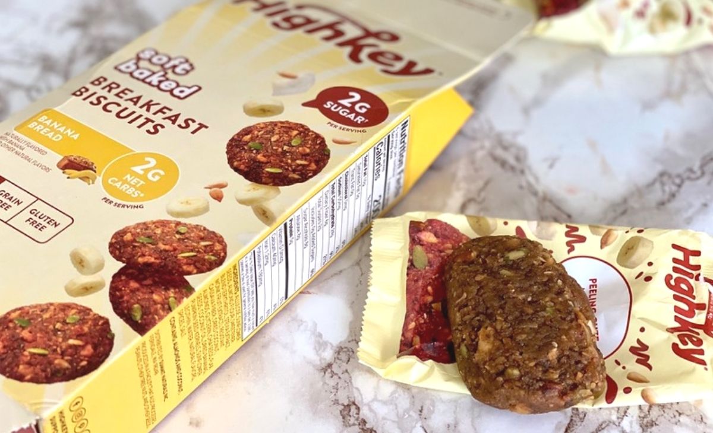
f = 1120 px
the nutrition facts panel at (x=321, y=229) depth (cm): 44.1
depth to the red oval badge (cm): 45.8
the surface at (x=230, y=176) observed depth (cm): 42.4
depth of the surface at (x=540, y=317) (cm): 40.1
